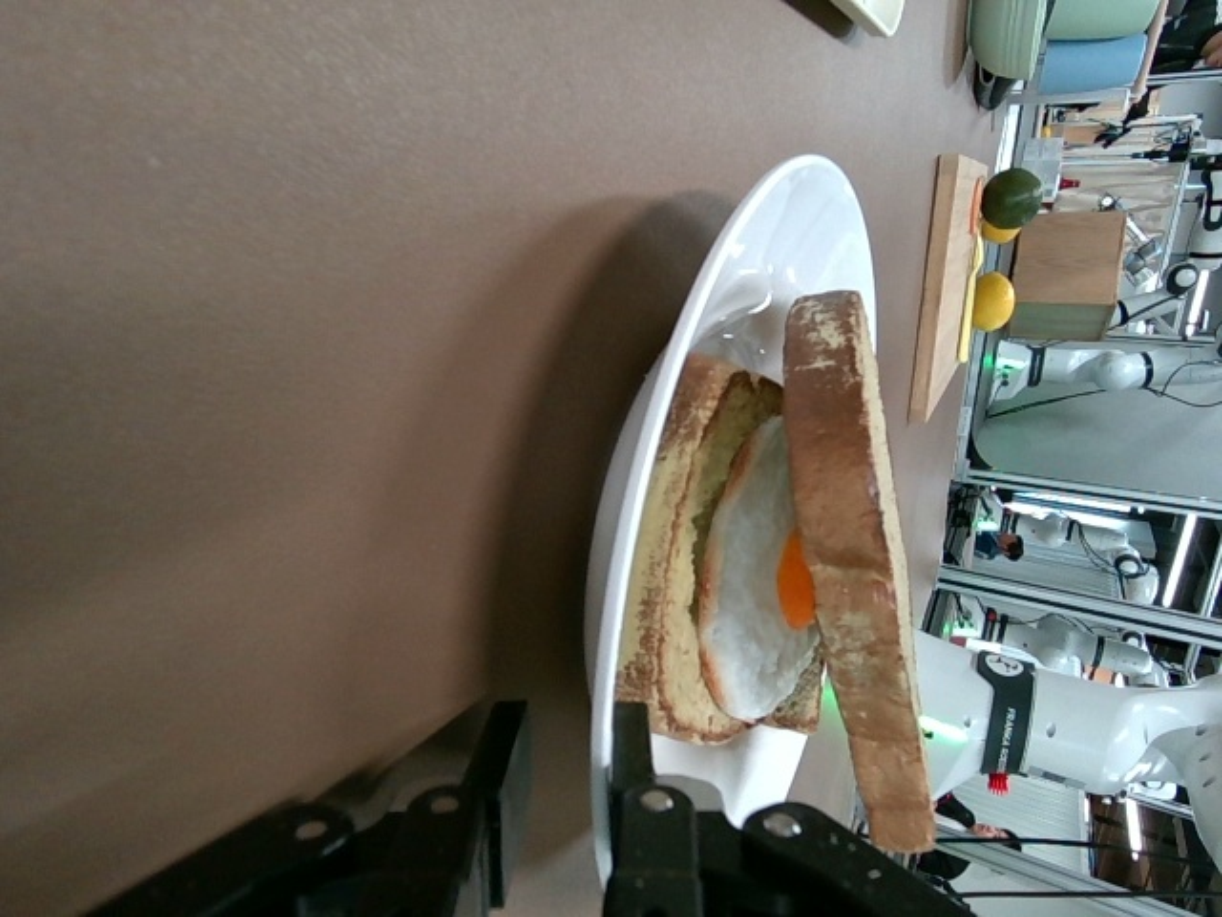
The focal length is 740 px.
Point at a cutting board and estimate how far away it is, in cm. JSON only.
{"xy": [951, 266], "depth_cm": 69.1}
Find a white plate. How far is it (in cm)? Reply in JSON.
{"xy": [795, 239], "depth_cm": 21.1}
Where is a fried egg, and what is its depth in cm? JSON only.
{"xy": [757, 591], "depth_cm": 20.0}
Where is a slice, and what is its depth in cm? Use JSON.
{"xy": [846, 507], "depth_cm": 15.7}
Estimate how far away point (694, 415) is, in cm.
17.1
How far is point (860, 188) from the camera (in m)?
0.38
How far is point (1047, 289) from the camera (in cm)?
244.4
